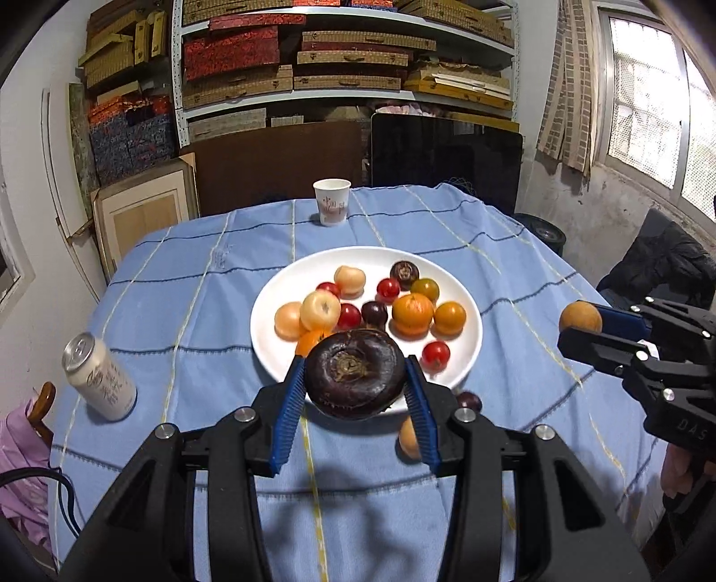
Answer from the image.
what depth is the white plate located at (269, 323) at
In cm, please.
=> 30.1 cm.
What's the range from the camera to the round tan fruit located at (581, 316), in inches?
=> It's about 4.3 in away.
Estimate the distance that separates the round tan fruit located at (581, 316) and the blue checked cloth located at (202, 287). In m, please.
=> It comes to 0.453 m.
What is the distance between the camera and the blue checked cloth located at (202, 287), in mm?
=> Its depth is about 385 mm.
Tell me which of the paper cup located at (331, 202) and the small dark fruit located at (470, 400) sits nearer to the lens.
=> Going with the small dark fruit.
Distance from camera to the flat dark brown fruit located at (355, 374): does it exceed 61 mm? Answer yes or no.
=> Yes
